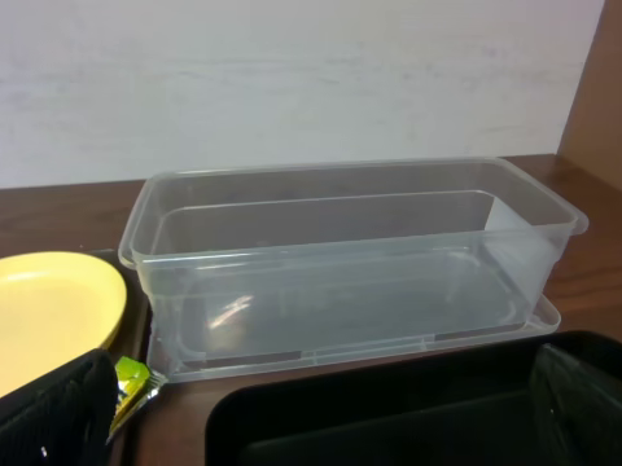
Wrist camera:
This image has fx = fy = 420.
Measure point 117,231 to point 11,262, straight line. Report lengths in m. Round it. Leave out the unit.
0.11

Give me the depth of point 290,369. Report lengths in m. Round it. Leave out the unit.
0.30

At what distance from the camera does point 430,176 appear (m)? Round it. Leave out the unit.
0.38

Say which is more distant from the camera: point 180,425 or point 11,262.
point 11,262

